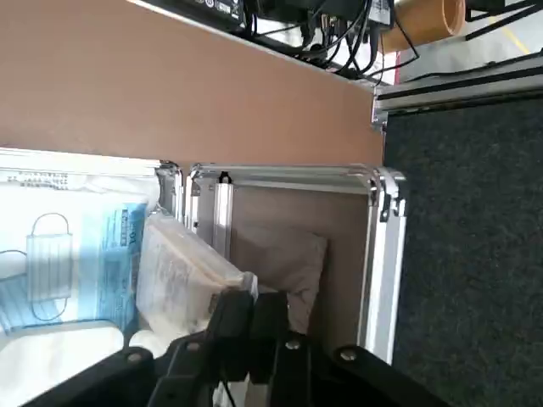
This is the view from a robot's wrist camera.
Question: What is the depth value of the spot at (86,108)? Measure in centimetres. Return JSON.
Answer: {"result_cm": 31.2}

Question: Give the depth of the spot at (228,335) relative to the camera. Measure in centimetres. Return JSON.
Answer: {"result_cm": 11.1}

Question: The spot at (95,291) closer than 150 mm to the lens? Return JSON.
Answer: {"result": false}

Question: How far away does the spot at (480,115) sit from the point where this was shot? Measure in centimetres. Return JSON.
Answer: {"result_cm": 57.8}

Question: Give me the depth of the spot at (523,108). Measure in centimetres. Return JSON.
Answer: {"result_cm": 52.9}

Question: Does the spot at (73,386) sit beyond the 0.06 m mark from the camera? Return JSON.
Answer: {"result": true}

